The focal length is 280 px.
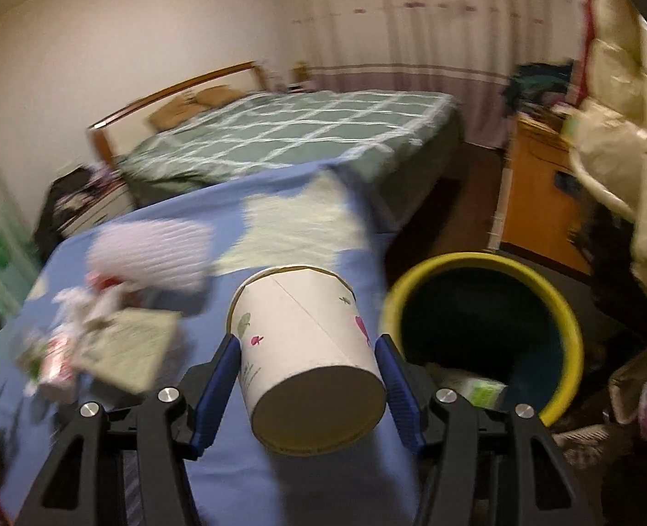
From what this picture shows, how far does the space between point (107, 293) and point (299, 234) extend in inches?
8.83

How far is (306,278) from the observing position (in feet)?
0.439

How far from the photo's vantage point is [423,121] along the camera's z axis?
123.7 centimetres

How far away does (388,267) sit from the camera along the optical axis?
1413mm

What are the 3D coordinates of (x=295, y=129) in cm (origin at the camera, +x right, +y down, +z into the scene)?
(-13.6, -69.2, 133.7)

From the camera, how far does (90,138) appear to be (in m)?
1.550

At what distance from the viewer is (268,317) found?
0.375ft

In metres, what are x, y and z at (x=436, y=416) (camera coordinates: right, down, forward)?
(0.033, 0.044, 0.068)

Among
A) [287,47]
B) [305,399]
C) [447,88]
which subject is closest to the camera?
[305,399]

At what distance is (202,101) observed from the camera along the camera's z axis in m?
2.106

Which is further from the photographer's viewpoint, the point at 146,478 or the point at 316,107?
the point at 316,107

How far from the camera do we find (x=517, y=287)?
0.300 meters

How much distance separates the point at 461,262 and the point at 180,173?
4.191 feet

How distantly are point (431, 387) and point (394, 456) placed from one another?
0.101 meters

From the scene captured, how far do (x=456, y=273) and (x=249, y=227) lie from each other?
270 mm

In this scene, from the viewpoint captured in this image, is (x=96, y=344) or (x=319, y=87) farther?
(x=319, y=87)

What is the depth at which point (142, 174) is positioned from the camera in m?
1.435

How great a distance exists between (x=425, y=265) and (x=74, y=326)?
42.1 cm

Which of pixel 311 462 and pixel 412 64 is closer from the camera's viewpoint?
pixel 311 462

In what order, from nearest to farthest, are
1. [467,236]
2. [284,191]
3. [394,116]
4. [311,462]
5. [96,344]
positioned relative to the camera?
[311,462]
[96,344]
[284,191]
[394,116]
[467,236]

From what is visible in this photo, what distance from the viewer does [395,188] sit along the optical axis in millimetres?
1054

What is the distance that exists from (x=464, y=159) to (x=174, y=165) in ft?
7.651

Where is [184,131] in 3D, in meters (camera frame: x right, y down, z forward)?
(-1.028, -0.998, 1.770)
